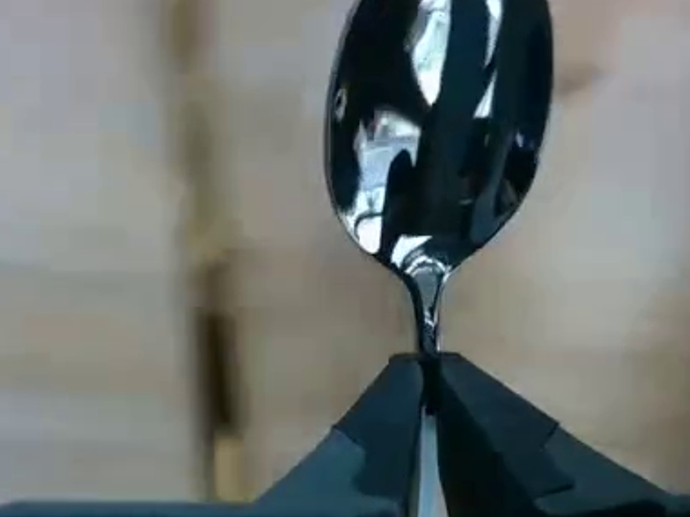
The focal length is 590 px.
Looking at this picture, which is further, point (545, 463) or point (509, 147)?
point (509, 147)

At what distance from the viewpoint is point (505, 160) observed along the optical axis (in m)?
0.101

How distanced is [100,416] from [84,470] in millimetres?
11

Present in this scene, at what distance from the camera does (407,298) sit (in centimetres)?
11.2

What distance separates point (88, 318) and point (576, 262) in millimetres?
92

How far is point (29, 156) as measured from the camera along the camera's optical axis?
0.100 metres

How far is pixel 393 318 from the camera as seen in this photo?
112 millimetres

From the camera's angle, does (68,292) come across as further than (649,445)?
No

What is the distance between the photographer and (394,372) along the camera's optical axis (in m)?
0.094

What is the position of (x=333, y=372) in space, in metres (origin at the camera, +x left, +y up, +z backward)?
(0.002, -0.022, -0.113)

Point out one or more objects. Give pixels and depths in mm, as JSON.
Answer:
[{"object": "spoon", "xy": [438, 126], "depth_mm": 98}]

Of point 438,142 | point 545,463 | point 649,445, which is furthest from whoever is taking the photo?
point 649,445

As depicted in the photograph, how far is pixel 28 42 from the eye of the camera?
3.82 inches

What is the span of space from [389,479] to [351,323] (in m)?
0.052

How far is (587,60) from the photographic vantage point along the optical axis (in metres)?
0.110

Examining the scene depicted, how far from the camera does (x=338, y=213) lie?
0.101 metres

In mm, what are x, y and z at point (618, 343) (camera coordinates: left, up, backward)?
(-58, -18, -121)

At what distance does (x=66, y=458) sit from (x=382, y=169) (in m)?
0.076
